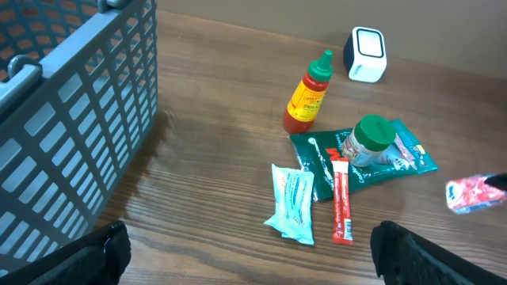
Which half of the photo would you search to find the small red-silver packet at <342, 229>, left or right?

right

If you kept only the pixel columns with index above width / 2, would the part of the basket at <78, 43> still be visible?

no

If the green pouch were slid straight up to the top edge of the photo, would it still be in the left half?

no

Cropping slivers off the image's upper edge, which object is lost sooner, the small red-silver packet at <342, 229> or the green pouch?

the green pouch

